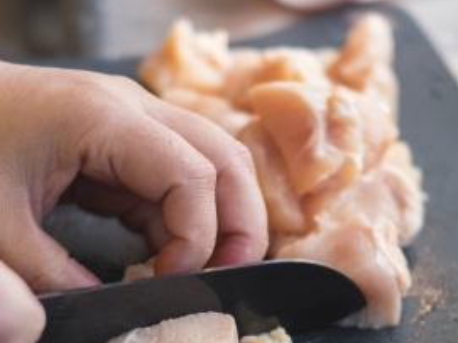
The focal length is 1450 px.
What's the distance from my viewpoint to the pile of chicken pieces at x=311, y=146 (cm)? Reply in plain English. Judging by eye, the pile of chicken pieces at x=311, y=146 is 60.2 centimeters from the camera.
